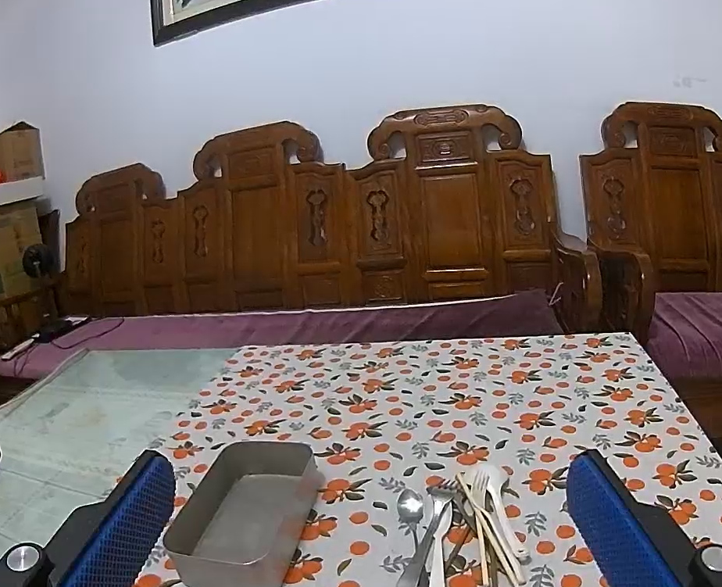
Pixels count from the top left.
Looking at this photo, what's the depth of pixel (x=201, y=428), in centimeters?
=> About 73.7 centimeters.
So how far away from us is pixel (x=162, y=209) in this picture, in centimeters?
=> Maybe 185.7 centimeters.
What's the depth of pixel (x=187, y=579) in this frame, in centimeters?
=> Approximately 40.2 centimeters.
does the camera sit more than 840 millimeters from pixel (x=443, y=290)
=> Yep.
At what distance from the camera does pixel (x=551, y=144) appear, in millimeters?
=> 1502 millimeters, roughly.
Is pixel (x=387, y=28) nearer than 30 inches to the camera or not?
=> Nope.
